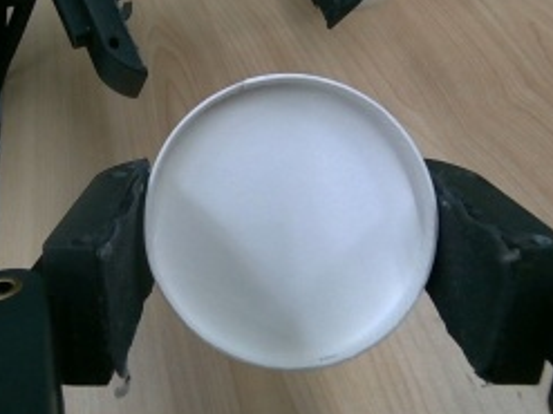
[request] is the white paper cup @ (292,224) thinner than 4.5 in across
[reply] Yes.
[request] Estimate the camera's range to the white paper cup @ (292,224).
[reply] 3.5 in.
